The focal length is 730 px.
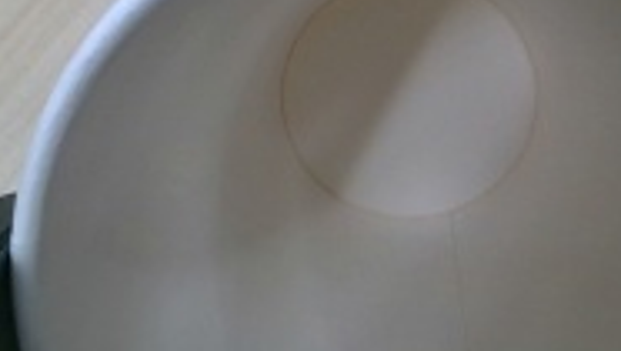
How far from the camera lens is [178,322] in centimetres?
9.9

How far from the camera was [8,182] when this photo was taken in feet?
0.70

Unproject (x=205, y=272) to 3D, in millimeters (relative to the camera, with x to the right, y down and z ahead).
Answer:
(-16, 15, 110)

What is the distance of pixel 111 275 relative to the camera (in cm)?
8.9

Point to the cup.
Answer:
(595, 325)

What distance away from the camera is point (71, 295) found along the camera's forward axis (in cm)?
8.2

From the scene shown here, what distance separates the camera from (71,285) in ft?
0.27

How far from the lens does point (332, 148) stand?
0.559ft

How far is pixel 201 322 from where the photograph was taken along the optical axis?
4.07 inches

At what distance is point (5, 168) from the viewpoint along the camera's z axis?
0.21 meters

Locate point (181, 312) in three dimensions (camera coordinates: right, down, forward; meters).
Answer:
(-0.018, 0.019, 0.100)
